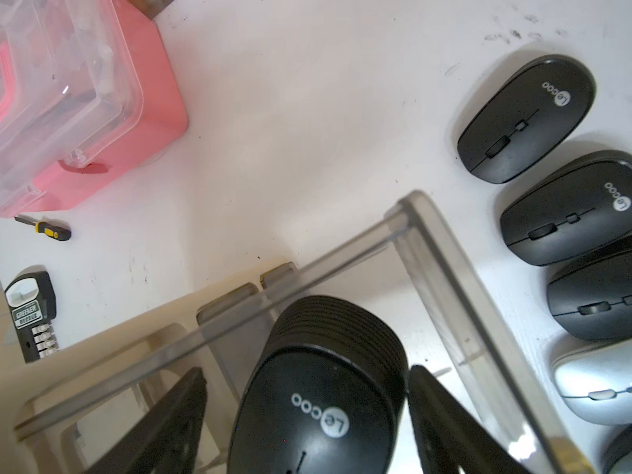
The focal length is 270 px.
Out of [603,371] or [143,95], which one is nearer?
[603,371]

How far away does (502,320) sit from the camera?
0.24m

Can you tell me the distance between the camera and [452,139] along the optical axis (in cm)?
24.1

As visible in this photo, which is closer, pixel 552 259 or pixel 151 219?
pixel 552 259

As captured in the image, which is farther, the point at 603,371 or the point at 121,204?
the point at 121,204

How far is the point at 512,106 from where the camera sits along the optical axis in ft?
0.68

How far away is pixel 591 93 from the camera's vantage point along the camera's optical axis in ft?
0.64

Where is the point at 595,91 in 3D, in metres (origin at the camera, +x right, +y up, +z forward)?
(0.200, 0.098, 0.200)

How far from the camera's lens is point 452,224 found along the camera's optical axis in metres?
0.25

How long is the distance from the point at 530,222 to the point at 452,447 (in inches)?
7.94

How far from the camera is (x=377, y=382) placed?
3.57 inches

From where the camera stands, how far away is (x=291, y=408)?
0.313ft

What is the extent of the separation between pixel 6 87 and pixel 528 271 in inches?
18.26

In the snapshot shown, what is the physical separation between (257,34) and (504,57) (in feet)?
0.77

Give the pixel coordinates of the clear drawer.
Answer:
[431, 262]

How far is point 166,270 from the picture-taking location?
0.33 m

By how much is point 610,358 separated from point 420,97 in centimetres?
24.0

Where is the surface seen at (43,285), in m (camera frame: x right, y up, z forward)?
(-0.416, -0.069, 0.382)
